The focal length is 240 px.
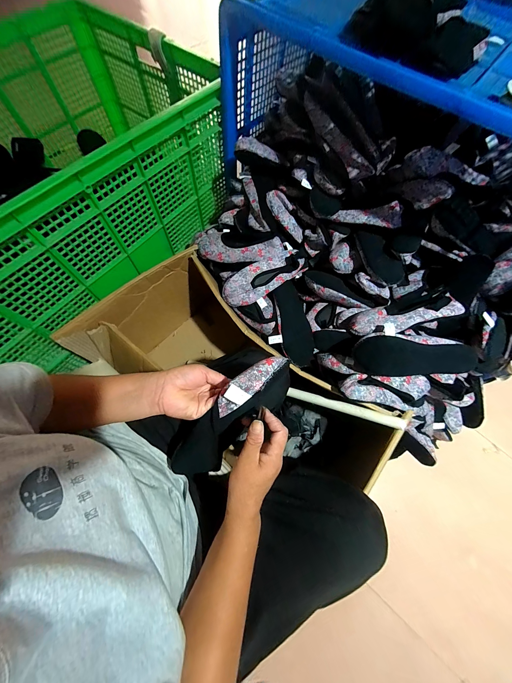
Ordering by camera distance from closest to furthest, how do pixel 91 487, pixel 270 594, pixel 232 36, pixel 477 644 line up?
1. pixel 91 487
2. pixel 270 594
3. pixel 232 36
4. pixel 477 644

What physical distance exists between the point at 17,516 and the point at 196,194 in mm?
836

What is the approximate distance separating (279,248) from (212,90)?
1.346 feet

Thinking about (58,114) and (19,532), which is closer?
(19,532)

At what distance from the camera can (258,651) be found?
1.147 ft

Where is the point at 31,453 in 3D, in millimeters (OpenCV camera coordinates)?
(-211, 105, 229)

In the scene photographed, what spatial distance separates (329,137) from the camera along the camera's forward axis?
64.0 centimetres

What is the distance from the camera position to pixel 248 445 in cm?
32.7

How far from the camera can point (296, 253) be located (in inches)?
27.72

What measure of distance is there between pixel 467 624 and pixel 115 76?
81.25 inches

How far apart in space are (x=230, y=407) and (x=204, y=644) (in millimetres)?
250

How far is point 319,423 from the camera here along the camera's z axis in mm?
760

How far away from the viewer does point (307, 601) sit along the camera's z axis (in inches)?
13.92

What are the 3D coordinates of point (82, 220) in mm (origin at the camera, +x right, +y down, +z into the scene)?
(-387, -270, 545)

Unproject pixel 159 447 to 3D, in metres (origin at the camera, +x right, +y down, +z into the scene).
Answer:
(-0.162, 0.179, 0.412)

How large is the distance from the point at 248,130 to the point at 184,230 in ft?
1.17

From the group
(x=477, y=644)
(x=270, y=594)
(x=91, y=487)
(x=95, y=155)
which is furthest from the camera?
(x=477, y=644)

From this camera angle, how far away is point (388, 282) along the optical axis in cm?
62.5

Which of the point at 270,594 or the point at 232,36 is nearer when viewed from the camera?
the point at 270,594

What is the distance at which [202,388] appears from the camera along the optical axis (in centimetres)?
39.0

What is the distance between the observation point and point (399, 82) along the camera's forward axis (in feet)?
1.48

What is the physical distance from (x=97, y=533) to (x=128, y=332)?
2.035ft

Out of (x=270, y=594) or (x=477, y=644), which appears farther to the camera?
(x=477, y=644)
